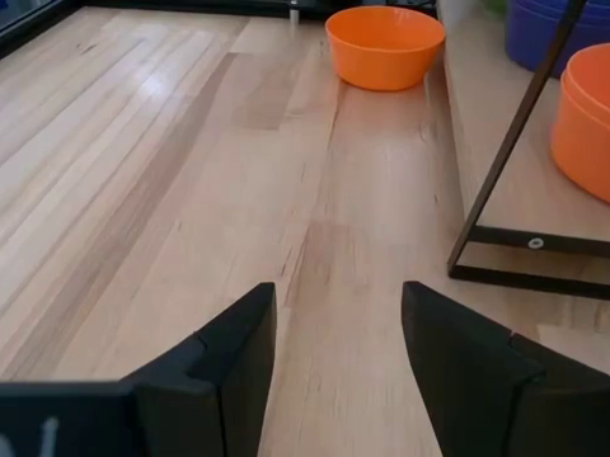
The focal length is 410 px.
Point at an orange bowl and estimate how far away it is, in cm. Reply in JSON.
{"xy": [386, 38], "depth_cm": 45.2}
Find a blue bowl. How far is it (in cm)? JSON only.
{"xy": [531, 26], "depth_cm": 32.2}
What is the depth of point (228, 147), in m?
0.345
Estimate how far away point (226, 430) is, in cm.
6.2
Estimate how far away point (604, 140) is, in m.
0.210
